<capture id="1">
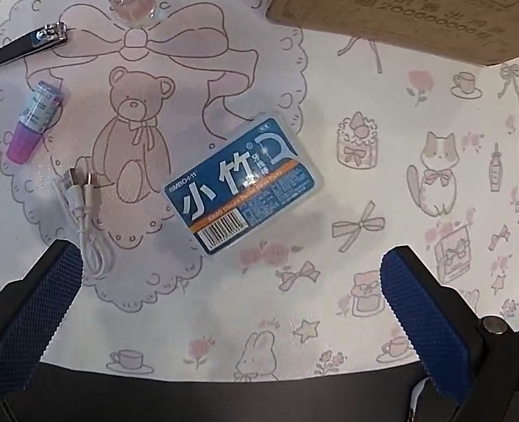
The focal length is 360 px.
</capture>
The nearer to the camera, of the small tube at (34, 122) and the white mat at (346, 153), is the small tube.
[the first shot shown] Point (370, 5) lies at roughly 16.8 centimeters from the camera.
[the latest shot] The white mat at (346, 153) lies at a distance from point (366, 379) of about 18.2 centimeters.
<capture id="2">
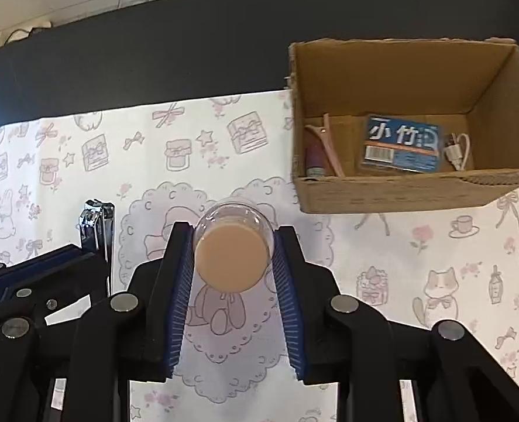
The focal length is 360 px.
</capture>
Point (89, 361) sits 6.1 centimeters from the camera.
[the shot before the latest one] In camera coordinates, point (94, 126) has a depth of 21.2 centimeters.
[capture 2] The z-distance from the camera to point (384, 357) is 6.6 centimeters.
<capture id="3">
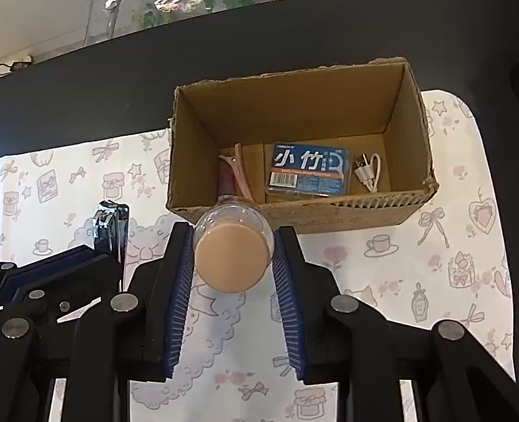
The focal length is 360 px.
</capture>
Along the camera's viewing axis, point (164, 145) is 38.8 centimeters out.
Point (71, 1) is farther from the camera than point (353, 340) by 112.8 centimeters.
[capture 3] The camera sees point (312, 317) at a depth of 8.5 centimeters.
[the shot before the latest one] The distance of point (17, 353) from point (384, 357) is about 7.4 centimeters.
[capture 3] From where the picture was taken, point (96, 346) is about 6.7 centimeters away.
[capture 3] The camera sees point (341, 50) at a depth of 38.1 centimeters.
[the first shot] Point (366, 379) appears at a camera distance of 26.3 centimeters.
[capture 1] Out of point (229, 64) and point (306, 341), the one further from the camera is point (306, 341).
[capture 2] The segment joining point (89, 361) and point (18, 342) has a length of 1.8 centimeters.
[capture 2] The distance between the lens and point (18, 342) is 6.1 centimeters.
